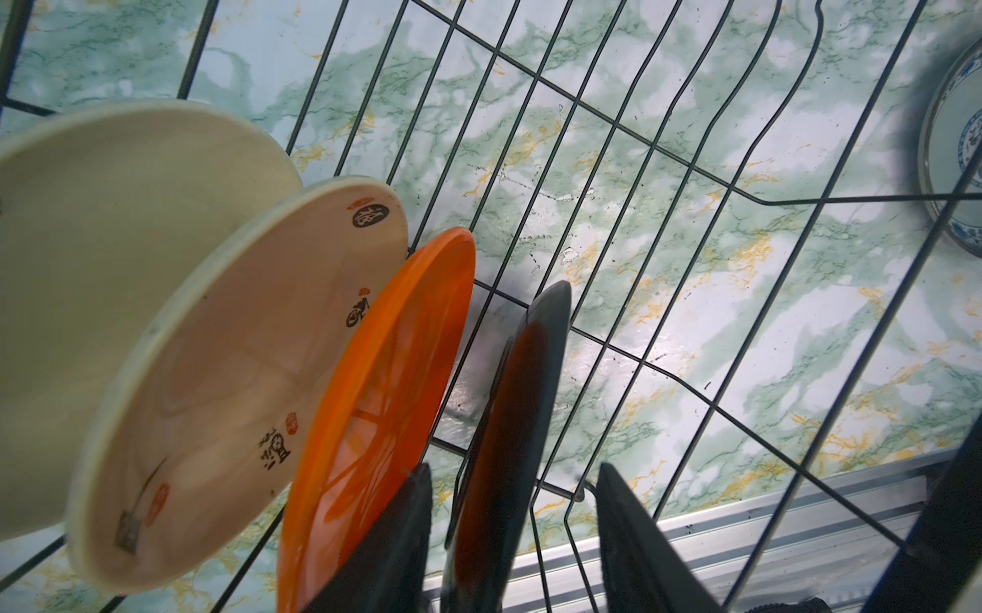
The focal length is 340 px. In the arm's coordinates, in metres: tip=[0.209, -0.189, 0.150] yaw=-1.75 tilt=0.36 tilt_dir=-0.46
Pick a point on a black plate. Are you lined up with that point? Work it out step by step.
Black plate: pixel (489, 514)
Where the gripper would land: (509, 483)
Error right in the image: about -0.005 m
Error up in the image: about -0.009 m
Image right, in the arm's axes = (cos(yaw), sin(yaw)) = (cos(-1.75), sin(-1.75)) = (-0.178, -0.984)
Image up, in the arm's axes = (-sin(yaw), cos(yaw)) = (0.984, -0.178)
Move = error right * image right + error up * image up = -0.005 * (-0.178, -0.984) + (-0.009) * (0.984, -0.178) = (-0.008, 0.007) m
Target = tip + move = (0.209, -0.189) + (-0.008, 0.007) = (0.201, -0.182) m
Length of the move = sqrt((-0.008)^2 + 0.007^2) = 0.011 m
Lined up (within 0.02 m)? 0.011 < 0.02, so yes
